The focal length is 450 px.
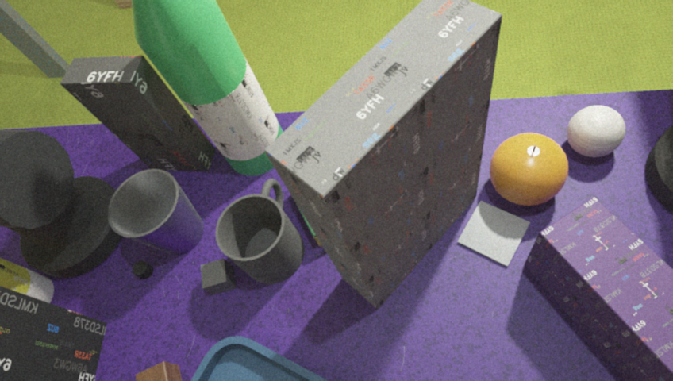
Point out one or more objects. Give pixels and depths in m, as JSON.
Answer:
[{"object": "cup", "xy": [151, 208], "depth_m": 0.588}, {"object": "box", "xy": [140, 111], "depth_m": 0.534}, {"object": "mug", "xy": [258, 232], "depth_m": 0.580}, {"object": "cap", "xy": [143, 270], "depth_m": 0.573}]

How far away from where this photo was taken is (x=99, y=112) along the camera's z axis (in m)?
0.549

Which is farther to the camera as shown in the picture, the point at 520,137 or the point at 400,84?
the point at 520,137

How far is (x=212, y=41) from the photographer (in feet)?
1.452

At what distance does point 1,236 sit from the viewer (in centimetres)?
66.8

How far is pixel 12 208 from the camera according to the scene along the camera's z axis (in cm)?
47.6

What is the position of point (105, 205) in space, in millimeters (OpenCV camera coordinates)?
(-311, 21, 611)

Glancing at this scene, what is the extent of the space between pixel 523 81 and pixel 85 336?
1.294m

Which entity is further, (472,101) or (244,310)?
(244,310)

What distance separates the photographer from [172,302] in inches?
22.15

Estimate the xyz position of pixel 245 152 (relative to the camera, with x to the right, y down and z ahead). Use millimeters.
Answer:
(-116, -49, 579)

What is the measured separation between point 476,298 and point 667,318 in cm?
17.1

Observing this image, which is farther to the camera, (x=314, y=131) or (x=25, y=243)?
(x=25, y=243)

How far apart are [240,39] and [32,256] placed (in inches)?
50.88

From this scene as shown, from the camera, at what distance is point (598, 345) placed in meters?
0.442

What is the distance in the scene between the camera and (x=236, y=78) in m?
0.492

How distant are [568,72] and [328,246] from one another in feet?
4.029

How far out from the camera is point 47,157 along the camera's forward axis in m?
0.514
